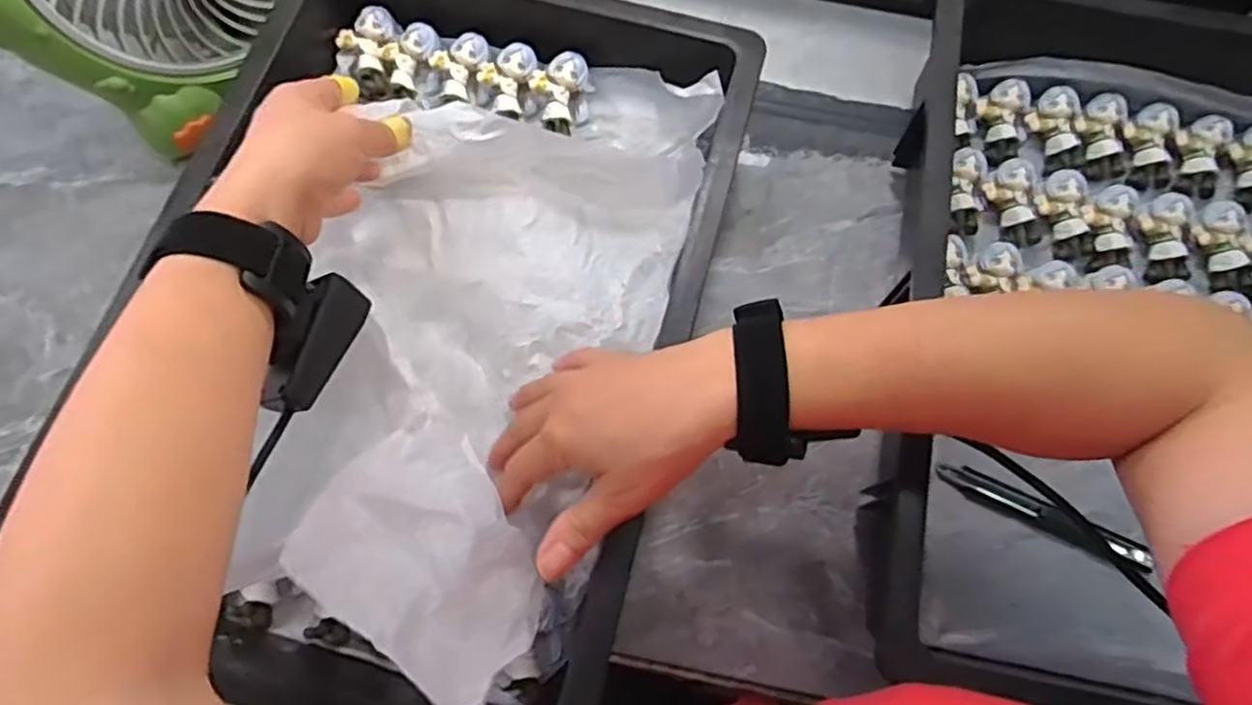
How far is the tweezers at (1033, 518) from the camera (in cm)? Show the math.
Opposite edges: (936, 468), (1152, 566)
Real size across the view ≈ 14.5 cm
Apparent size = √((1152 − 936)² + (566 − 468)²) = 237 px
Focal length ≈ 700 px
Distance = focal length × real size ÷ apparent size = 700 × 14.5 ÷ 237 = 42.8 cm
